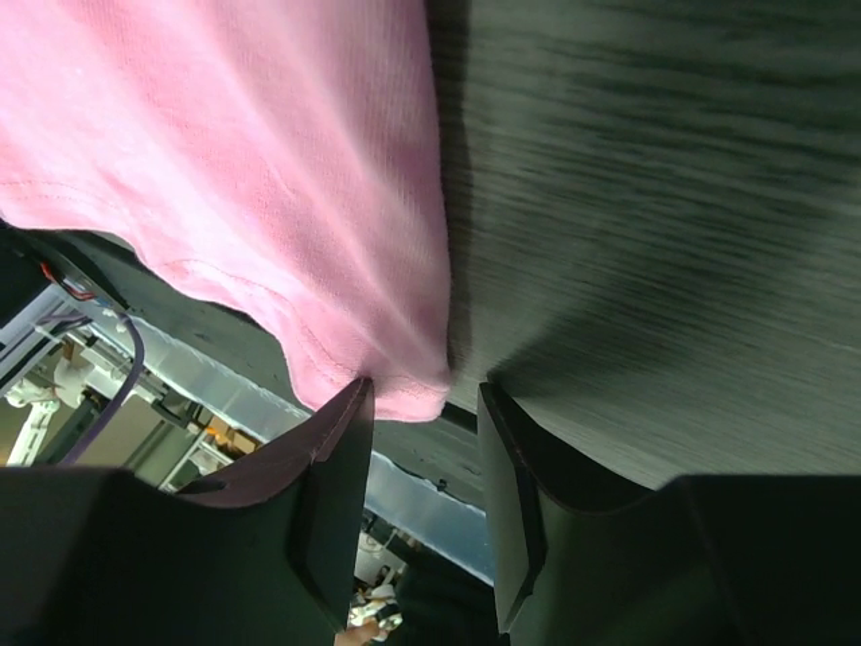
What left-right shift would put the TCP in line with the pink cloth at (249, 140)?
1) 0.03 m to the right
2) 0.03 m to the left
2)
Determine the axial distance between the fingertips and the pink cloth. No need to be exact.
0.01 m
